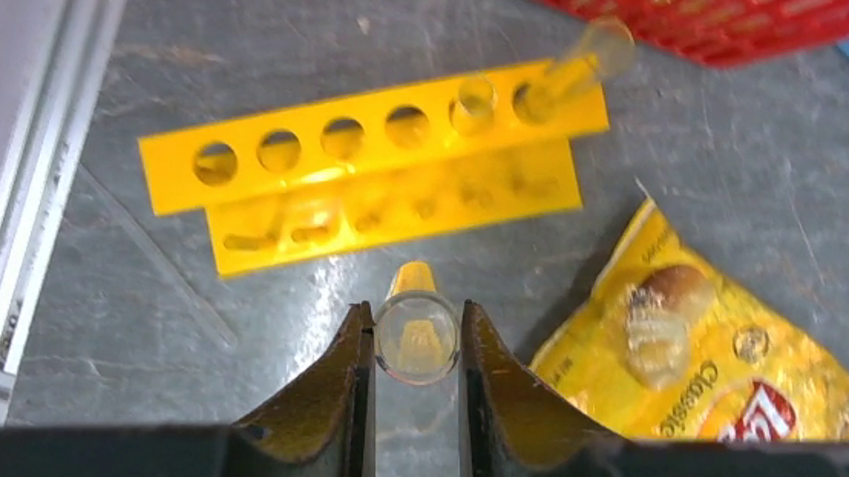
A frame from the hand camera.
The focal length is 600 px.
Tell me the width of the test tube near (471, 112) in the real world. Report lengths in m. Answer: 0.022 meters.
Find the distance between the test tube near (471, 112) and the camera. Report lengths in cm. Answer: 29.5 centimeters.
